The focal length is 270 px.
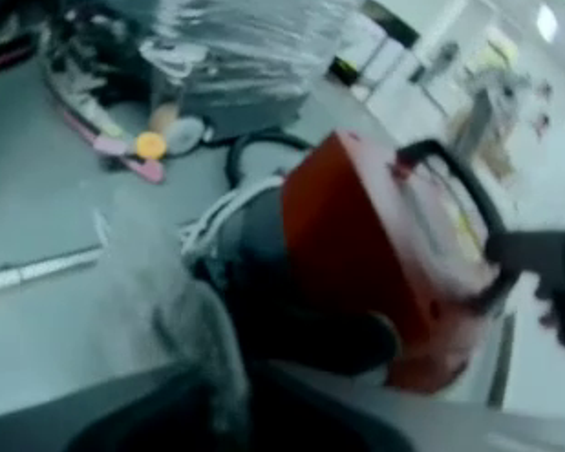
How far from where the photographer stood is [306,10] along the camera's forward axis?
1.684 ft

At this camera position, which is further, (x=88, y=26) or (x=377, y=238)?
(x=88, y=26)

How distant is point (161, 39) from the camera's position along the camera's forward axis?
39.7 cm

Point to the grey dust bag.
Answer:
(187,317)

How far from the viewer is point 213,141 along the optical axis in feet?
2.34

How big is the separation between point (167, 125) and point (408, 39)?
1.84 meters

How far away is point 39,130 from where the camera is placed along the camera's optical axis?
468mm

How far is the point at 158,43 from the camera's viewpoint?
403 millimetres

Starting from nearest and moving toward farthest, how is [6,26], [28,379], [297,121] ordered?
[28,379] < [6,26] < [297,121]

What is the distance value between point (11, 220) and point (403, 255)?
0.59 m

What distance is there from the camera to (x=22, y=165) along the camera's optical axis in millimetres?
411

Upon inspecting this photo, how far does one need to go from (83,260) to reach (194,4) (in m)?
0.47

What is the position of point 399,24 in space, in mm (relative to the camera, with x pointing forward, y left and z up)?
(1420, -740, 1176)

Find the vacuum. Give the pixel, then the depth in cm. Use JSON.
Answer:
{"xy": [372, 242], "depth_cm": 13.9}

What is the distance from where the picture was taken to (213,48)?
1.479ft

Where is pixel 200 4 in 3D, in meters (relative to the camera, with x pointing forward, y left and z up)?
(0.361, 0.117, 0.361)

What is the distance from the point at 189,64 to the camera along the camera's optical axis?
446 mm

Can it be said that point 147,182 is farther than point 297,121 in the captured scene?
No

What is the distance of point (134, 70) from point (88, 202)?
0.34m
